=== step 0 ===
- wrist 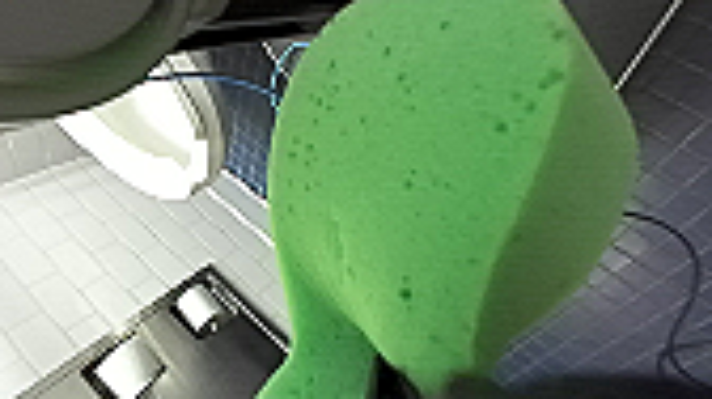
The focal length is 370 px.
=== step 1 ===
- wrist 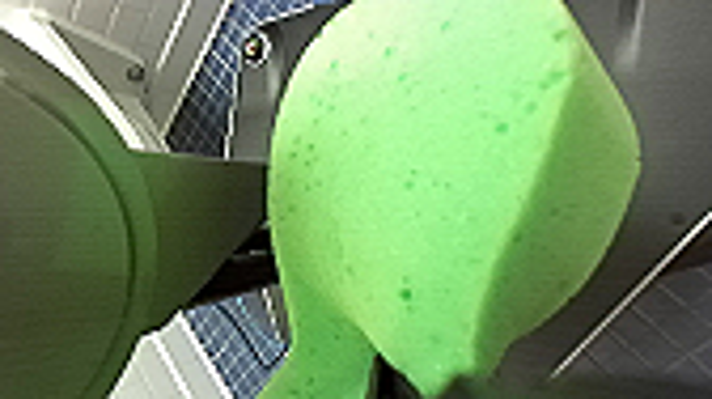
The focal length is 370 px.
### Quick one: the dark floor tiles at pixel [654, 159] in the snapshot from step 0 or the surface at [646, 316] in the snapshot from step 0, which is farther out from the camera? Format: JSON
{"answer": "surface at [646, 316] in the snapshot from step 0"}

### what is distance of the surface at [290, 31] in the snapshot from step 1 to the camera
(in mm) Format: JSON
{"answer_mm": 584}

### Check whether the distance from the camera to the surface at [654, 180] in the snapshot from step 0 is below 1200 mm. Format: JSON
{"answer": true}

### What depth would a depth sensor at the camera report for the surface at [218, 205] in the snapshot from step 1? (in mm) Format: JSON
{"answer_mm": 173}

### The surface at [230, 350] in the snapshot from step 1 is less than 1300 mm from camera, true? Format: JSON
{"answer": true}

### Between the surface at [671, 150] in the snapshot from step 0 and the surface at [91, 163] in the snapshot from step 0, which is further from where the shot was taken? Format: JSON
{"answer": "surface at [91, 163] in the snapshot from step 0"}

